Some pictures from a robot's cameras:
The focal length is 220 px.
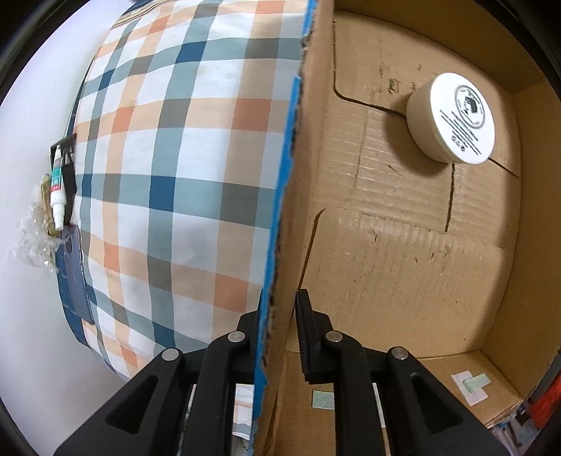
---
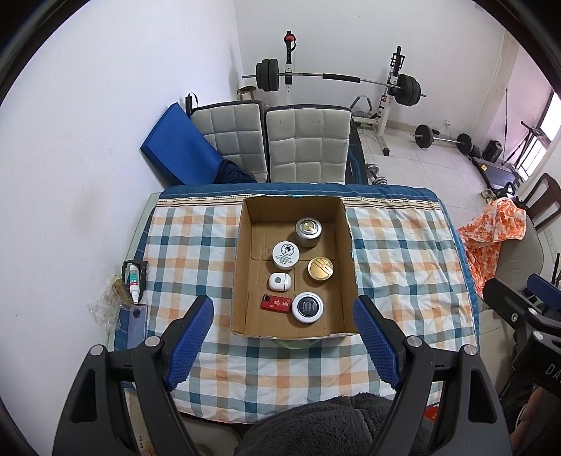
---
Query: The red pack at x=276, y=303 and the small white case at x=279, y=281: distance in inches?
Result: 2.2 inches
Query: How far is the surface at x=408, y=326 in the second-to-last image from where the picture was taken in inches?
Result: 5.9 inches
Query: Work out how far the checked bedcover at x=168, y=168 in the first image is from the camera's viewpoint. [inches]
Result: 6.3 inches
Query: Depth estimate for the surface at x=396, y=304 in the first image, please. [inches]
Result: 5.9 inches
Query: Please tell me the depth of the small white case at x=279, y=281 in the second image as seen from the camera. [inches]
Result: 20.5 inches
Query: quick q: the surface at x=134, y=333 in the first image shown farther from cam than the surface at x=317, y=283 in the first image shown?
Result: yes
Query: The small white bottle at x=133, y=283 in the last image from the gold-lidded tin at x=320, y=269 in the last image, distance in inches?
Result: 21.4 inches
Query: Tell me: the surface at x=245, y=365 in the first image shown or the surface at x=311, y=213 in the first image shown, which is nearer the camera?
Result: the surface at x=245, y=365 in the first image shown
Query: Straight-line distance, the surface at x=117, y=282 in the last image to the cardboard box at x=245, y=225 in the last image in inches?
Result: 18.3 inches
